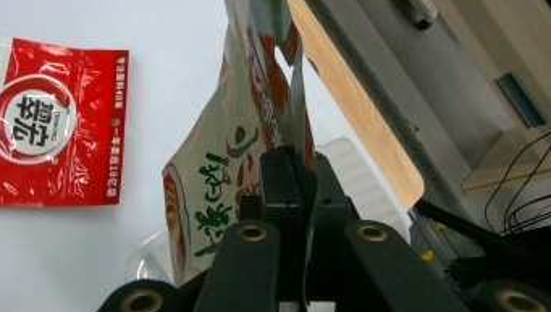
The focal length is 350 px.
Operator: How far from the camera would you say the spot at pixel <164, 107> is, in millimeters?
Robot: 358 mm
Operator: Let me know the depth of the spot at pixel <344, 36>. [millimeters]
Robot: 1510 mm
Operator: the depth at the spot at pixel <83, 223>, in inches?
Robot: 11.4 in
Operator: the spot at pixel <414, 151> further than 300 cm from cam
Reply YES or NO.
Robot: NO
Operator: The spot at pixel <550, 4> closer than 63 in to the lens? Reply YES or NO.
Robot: YES
